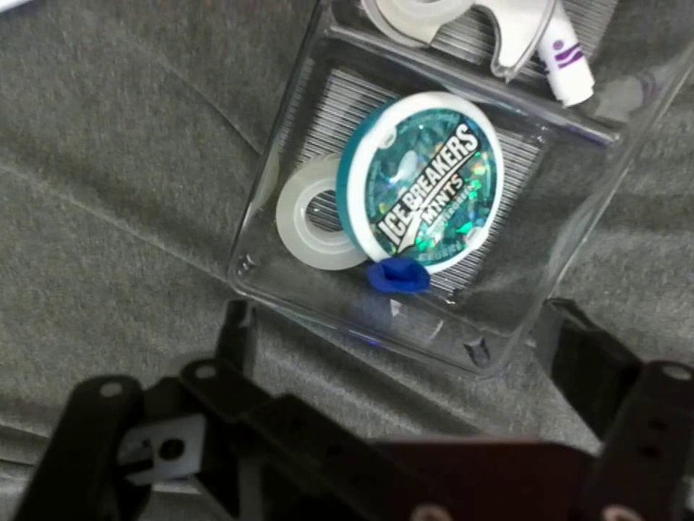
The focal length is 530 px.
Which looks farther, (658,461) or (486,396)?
(486,396)

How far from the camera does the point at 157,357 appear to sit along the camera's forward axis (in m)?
0.306

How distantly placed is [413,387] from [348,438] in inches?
9.04

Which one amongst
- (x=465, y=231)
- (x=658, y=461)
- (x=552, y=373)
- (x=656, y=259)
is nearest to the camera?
(x=658, y=461)

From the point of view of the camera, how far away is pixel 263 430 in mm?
88

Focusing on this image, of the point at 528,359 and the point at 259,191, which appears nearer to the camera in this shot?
the point at 259,191

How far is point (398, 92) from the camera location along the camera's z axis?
258 millimetres

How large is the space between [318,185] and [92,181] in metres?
0.121

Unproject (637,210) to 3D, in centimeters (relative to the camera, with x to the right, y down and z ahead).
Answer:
(14.4, -2.5, 27.9)

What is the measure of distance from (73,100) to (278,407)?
233 millimetres

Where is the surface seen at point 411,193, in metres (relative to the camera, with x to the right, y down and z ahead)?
(0.029, -0.030, 0.245)

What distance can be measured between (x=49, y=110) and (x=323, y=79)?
141 millimetres

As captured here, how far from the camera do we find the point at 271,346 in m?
0.302

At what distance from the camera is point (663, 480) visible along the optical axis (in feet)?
0.265

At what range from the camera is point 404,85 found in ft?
0.844

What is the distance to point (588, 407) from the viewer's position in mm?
140

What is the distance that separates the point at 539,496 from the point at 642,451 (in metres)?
0.018

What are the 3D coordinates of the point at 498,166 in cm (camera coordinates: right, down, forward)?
(6.9, -4.3, 25.1)

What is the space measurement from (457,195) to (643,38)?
0.108 m

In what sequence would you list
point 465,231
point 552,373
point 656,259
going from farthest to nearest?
point 656,259
point 465,231
point 552,373

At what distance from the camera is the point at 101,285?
29.2 cm

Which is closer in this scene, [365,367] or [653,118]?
[653,118]

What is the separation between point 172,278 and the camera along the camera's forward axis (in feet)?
0.952
